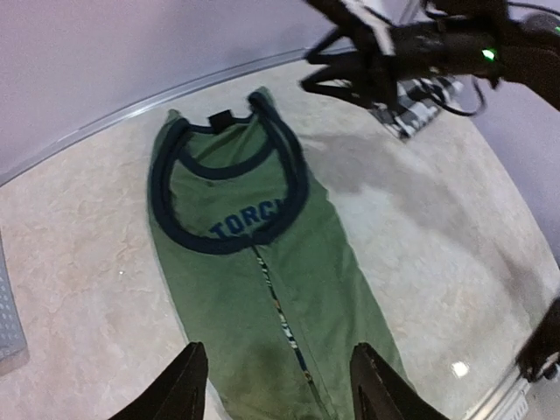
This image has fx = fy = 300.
**Estimate the real-world distance between the olive-green sleeveless shirt at (x=262, y=289) and the black-and-white checked shirt at (x=422, y=112). I need it in millimeters. Return JSON.**
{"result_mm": 417}

**Estimate the real-world distance between the surface at (x=390, y=250) and the surface at (x=272, y=297). I need it in millimeters. Return JSON.**
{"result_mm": 190}

**Estimate the real-world distance between the surface at (x=317, y=108) and the surface at (x=228, y=98). I need it in millimeters. Return JSON.**
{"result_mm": 154}

**Estimate the real-world distance between the surface at (x=223, y=271) and the surface at (x=157, y=248). I need it in millimeters. Return JSON.**
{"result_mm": 94}

